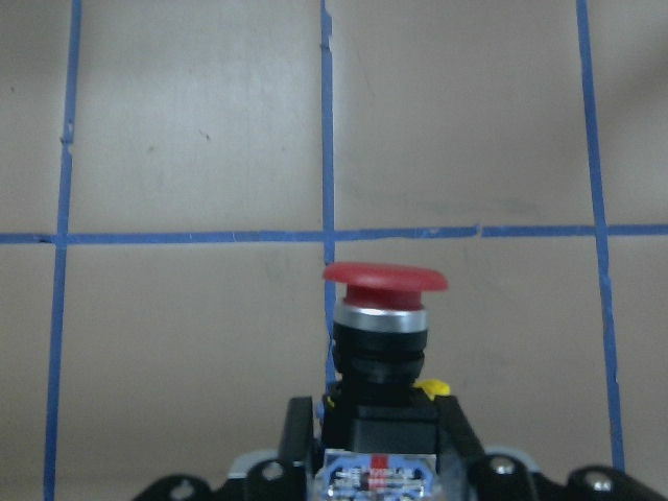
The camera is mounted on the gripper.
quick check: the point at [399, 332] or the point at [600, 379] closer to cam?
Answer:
The point at [399, 332].
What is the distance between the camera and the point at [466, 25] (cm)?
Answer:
45.4 cm.
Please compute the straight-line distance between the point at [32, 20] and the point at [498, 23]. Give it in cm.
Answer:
44.3 cm.
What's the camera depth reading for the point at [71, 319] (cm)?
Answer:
42.7 cm.
